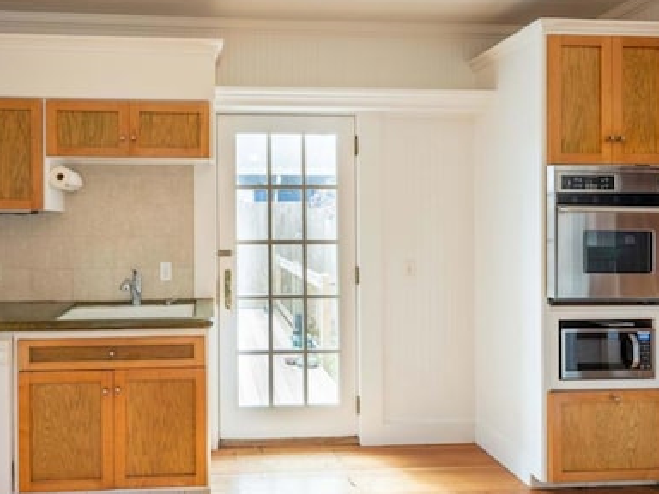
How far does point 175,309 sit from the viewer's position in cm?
393

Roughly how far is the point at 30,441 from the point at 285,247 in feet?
5.67

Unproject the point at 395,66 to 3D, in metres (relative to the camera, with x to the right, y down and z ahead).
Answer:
(0.40, -1.11, 4.38)

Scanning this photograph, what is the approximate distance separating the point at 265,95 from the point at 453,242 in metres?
1.44

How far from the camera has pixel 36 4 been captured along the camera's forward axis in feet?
12.7

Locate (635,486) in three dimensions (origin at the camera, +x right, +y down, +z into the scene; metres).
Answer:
(1.54, 1.20, 3.71)

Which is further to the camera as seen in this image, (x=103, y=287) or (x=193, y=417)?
(x=103, y=287)

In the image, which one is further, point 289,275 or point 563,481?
point 289,275

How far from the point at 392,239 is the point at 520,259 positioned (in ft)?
2.82

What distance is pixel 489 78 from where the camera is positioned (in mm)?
4204

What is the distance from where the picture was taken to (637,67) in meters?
3.53

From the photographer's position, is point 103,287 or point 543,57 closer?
point 543,57

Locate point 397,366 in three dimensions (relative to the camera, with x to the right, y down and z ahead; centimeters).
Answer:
(41, 71, 438)

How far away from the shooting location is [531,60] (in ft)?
11.8

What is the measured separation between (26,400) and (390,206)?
7.35ft

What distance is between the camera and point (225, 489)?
11.9 ft

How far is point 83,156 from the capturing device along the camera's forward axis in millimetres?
3649

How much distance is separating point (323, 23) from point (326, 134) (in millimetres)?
663

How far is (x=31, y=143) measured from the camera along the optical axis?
3.60 metres

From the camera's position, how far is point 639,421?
11.9 ft

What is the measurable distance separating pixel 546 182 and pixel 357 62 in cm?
146
